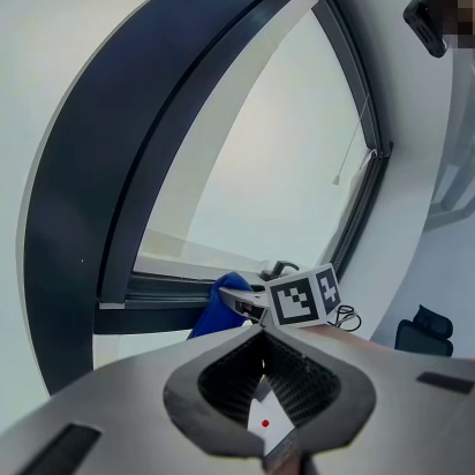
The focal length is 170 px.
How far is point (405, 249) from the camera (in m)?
0.636
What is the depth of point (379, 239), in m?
0.723
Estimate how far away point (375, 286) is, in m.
0.686
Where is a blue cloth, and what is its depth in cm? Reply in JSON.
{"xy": [218, 317], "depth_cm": 29.2}
